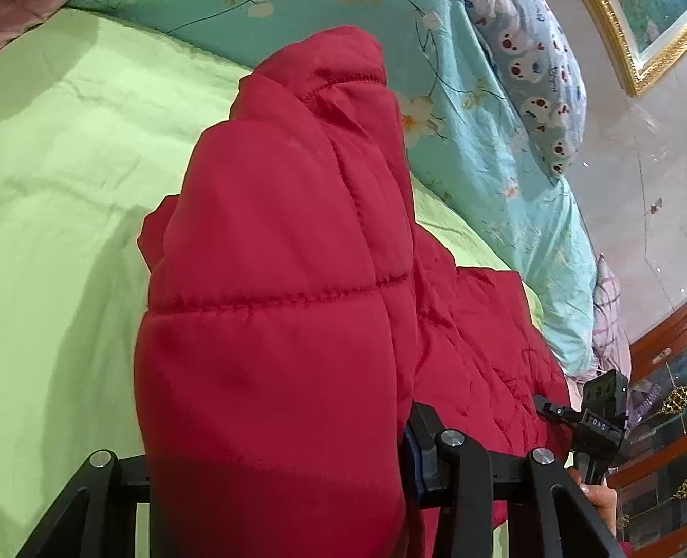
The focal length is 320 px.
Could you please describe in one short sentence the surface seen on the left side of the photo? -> It is a light green fabric sheet that appears to cover a bed.
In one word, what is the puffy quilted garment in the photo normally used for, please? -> Warmth
Where along the depth axis is the spot at [209, 89], counting from the camera? -> roughly 33.1cm
How far back is the spot at [392, 52] relative to the spot at [339, 410], as seen by the camera? -> roughly 30.8cm
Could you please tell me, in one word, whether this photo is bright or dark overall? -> Bright
